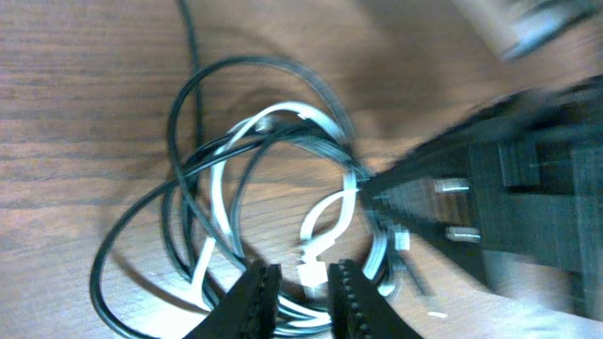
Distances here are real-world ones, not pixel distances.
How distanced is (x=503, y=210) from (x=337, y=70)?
0.166m

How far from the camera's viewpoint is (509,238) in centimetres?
10.6

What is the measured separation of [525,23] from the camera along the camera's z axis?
106mm

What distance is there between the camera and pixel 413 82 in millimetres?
263

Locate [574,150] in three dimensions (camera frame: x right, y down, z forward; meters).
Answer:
(0.083, -0.006, 0.093)

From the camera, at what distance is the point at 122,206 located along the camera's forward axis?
17.8 centimetres

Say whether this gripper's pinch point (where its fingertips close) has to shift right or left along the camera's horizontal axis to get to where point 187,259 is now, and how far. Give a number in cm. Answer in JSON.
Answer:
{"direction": "left", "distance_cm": 7.1}

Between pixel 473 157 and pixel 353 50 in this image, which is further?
pixel 353 50

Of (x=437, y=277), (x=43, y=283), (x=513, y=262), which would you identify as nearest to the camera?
(x=513, y=262)

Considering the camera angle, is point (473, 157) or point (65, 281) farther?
point (65, 281)

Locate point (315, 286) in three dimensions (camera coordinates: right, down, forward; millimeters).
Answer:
(8, 82, 215)

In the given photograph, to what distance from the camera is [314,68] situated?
230mm

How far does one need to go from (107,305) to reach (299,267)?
0.116m

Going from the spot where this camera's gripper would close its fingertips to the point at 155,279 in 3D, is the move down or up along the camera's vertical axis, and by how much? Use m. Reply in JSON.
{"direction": "down", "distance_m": 0.031}

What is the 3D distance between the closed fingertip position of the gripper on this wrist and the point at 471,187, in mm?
71

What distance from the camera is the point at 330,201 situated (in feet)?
0.739

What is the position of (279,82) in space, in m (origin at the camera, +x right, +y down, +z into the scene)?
(-0.017, -0.063, 0.219)

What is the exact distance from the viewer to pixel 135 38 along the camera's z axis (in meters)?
0.188

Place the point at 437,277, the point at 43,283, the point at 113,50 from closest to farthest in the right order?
1. the point at 43,283
2. the point at 113,50
3. the point at 437,277

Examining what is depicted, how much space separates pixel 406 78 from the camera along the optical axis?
261 mm

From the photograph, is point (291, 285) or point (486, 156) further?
point (291, 285)

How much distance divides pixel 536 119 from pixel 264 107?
0.156 meters

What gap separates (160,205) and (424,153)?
152 millimetres

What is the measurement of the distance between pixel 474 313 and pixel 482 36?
261mm

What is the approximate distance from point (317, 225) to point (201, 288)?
0.286ft

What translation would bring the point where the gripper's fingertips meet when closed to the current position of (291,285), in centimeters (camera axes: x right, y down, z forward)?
(-0.7, 4.6, 11.4)

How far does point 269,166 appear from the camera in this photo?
0.212 m
